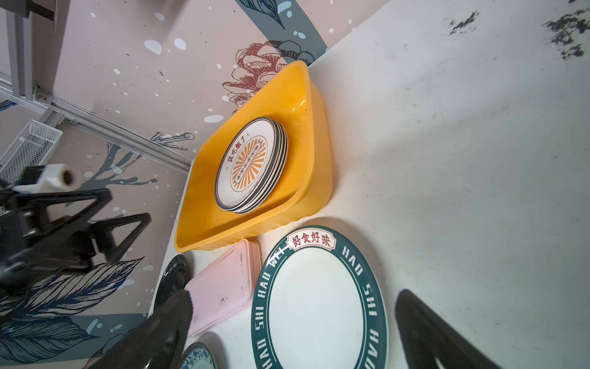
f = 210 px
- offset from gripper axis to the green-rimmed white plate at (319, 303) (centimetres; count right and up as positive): [3.1, -13.6]
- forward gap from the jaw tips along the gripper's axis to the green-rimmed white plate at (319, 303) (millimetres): 91
